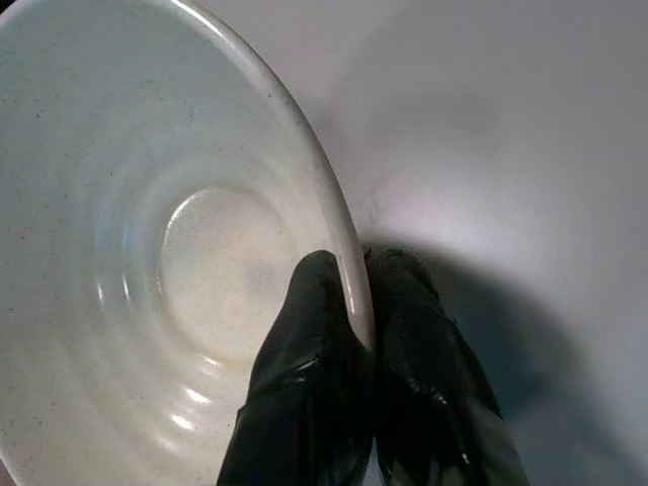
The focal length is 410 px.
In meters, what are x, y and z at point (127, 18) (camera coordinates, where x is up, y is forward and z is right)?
(0.052, 0.097, -0.047)

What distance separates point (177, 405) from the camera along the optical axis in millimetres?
147

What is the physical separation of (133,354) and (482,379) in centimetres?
13.5

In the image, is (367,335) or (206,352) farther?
(206,352)

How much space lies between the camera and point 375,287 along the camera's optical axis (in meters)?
0.075

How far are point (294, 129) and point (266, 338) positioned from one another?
3.5 centimetres

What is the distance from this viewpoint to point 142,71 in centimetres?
11.3

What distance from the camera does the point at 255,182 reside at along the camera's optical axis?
0.125 meters

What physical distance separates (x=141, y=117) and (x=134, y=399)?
0.100 meters

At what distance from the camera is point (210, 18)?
0.070 m

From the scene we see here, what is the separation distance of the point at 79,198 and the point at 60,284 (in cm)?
3.3

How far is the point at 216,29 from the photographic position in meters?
0.069

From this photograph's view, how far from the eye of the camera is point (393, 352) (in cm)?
6.3

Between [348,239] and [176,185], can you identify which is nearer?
[348,239]

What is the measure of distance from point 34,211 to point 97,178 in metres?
0.026

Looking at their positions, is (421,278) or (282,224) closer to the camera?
(421,278)

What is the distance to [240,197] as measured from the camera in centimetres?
13.2

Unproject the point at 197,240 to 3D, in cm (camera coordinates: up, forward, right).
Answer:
(-0.1, 14.4, -4.5)

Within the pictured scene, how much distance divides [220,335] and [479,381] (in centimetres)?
10.5

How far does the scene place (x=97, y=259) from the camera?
15.4cm

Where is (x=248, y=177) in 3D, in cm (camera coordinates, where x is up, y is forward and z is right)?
(1.8, 12.6, -2.3)
